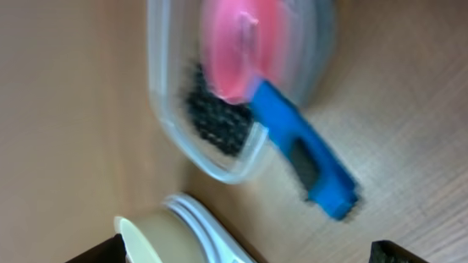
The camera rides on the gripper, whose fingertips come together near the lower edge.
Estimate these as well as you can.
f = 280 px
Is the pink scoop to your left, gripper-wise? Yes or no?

Yes.

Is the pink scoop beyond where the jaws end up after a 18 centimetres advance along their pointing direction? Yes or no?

No.

